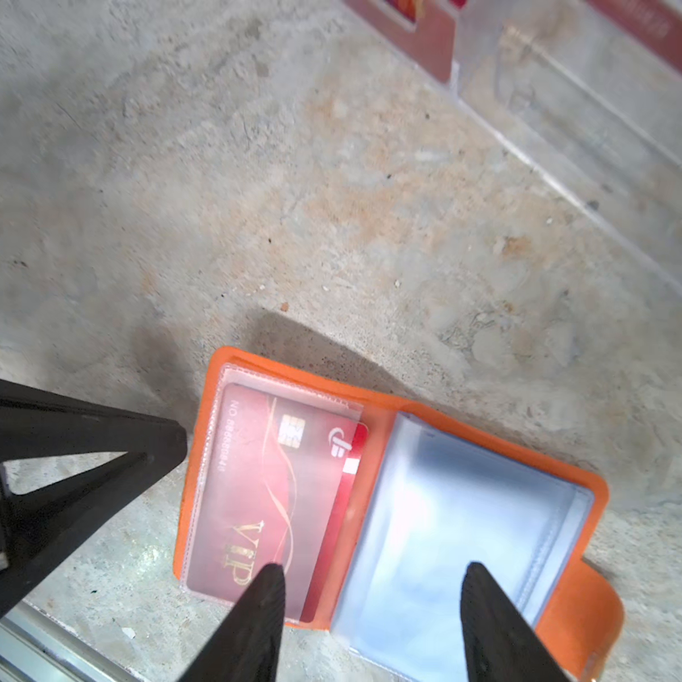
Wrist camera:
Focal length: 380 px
<question>The red credit card seen at [281, 448] within 4 in of the fingers' ends?</question>
<answer>yes</answer>
